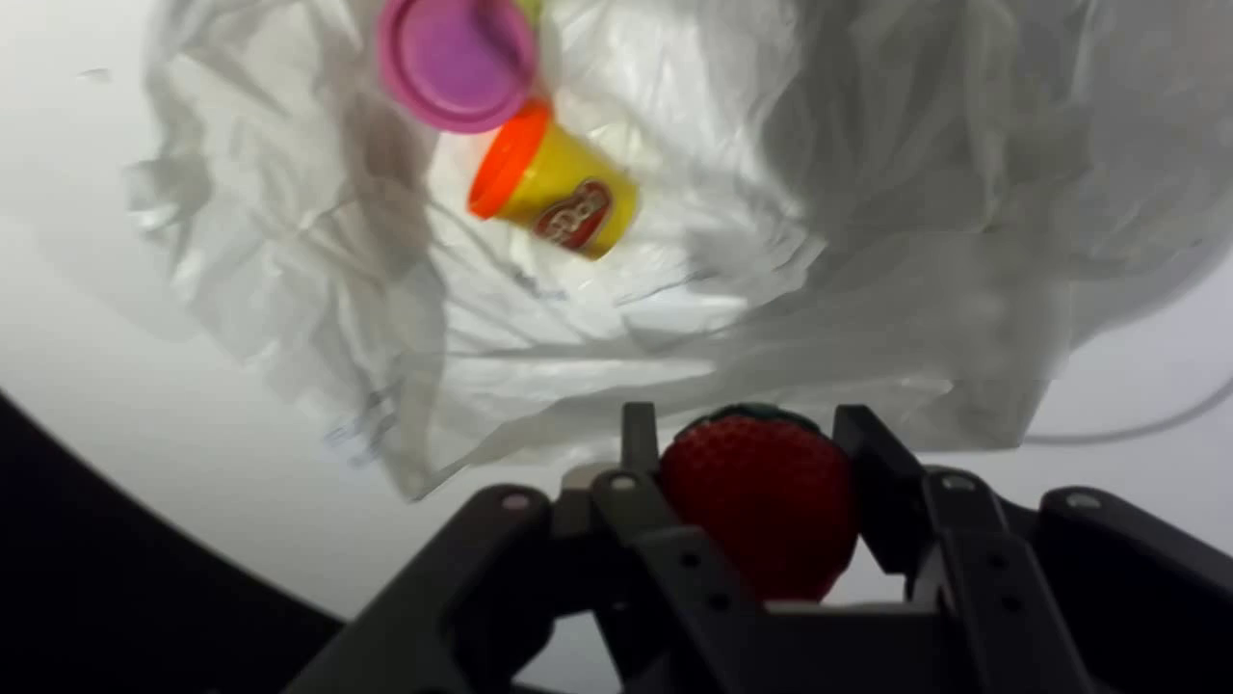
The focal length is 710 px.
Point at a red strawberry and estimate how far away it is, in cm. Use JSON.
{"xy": [755, 475], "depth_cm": 13.7}
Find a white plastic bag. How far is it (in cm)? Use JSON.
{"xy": [909, 162], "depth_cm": 28.6}
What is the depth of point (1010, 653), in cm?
7.8
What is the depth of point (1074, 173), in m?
0.29
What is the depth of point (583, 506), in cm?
12.5
